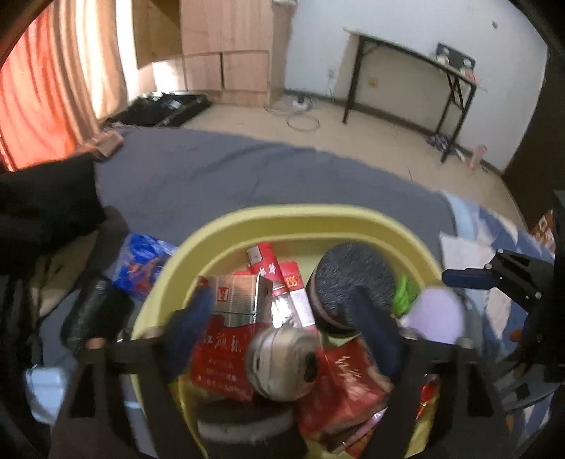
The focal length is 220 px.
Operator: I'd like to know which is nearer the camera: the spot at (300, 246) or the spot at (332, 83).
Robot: The spot at (300, 246)
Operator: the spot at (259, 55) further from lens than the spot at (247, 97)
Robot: No
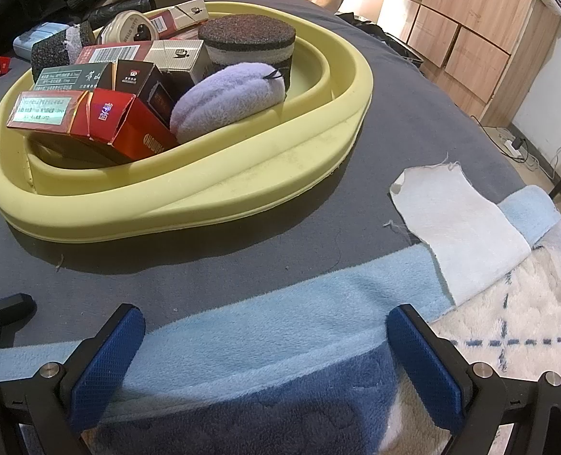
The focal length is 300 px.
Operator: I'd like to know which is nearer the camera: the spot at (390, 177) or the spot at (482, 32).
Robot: The spot at (390, 177)
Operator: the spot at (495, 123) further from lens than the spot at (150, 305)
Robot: Yes
